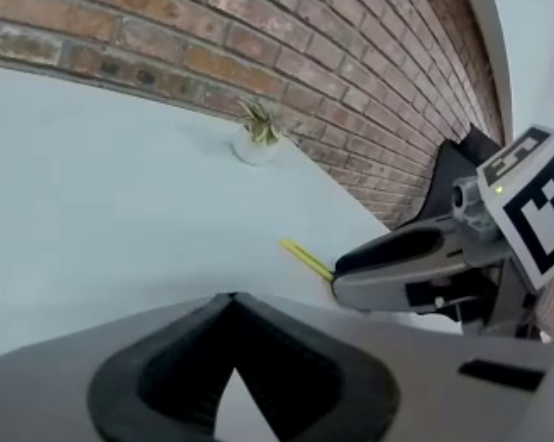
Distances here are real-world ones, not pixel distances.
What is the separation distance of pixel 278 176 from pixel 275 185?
3.3cm

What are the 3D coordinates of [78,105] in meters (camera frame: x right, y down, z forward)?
(-0.247, -0.136, 0.236)

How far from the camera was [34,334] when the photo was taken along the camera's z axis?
0.280 ft

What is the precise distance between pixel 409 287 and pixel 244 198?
177 millimetres

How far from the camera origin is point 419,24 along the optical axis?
22.60 inches

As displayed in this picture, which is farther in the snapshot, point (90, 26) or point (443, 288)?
point (90, 26)

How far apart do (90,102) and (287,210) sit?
0.299 m

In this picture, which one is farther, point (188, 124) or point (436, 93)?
point (436, 93)

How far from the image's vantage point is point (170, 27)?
0.301 meters

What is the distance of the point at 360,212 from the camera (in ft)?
1.373

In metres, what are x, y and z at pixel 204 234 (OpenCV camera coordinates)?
(-0.058, 0.012, 0.202)

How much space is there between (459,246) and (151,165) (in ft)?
0.884

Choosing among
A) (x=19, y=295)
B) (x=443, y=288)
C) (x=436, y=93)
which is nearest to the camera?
(x=19, y=295)

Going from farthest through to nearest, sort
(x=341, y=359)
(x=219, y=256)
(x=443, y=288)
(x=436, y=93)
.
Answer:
1. (x=436, y=93)
2. (x=219, y=256)
3. (x=443, y=288)
4. (x=341, y=359)

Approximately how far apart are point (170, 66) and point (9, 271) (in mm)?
388

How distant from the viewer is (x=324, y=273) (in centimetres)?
23.8

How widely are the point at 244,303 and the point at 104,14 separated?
41.9 centimetres

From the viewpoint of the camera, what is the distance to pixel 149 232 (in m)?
0.172

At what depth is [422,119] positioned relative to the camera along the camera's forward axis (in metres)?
0.918

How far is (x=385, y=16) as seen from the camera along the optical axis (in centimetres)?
49.8

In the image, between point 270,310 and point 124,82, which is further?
point 124,82

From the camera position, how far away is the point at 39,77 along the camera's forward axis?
23.3 centimetres

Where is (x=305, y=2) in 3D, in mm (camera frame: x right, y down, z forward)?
(75, -412, 383)
